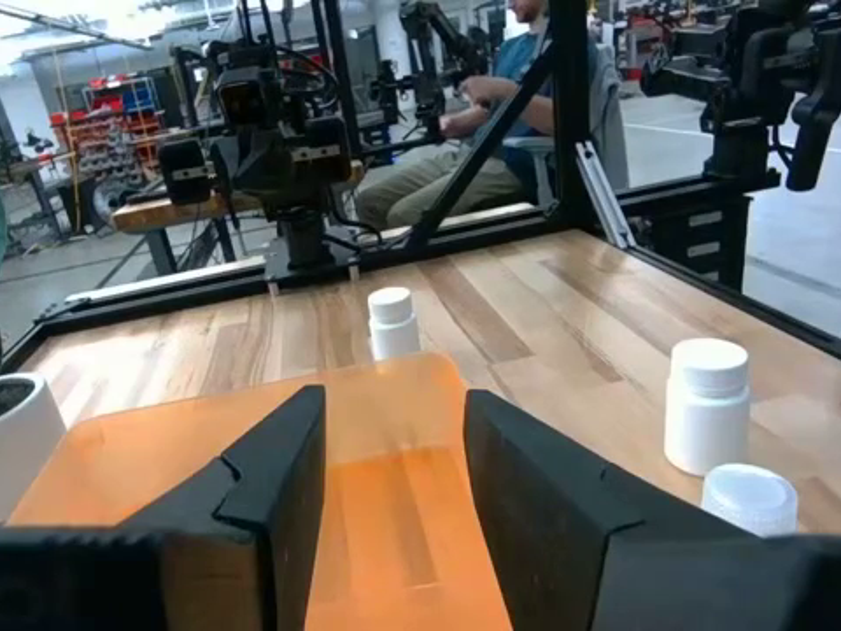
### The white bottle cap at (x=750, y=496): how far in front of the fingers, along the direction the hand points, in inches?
4.3 in.

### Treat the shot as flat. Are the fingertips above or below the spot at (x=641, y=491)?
Above.

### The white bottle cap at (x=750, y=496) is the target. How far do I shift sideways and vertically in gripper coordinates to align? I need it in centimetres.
16.4 cm to the right / 10.1 cm down.

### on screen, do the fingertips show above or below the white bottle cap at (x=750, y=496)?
Above.

